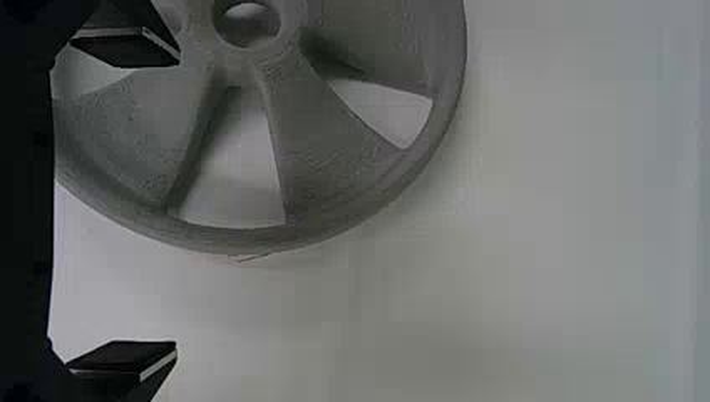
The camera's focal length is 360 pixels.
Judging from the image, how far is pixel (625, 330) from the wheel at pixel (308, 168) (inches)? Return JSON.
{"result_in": 11.1}
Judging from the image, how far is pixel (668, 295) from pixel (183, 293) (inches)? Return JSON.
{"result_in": 15.0}
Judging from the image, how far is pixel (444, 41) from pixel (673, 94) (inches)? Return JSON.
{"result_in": 9.2}
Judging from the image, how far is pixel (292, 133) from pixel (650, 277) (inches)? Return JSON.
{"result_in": 12.2}
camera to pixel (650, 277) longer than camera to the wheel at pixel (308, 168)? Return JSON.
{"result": true}
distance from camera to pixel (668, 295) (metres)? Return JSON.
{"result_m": 0.296}
